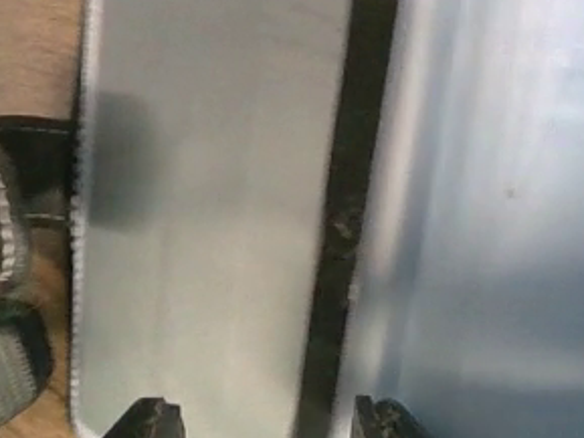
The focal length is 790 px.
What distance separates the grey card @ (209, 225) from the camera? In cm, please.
11.4 centimetres.
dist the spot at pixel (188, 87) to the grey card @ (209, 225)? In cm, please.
2.0 centimetres.
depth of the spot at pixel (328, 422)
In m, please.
0.105 metres.
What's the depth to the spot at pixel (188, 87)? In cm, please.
11.2 centimetres.
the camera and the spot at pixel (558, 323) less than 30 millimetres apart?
No.
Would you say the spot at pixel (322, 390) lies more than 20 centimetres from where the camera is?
No.
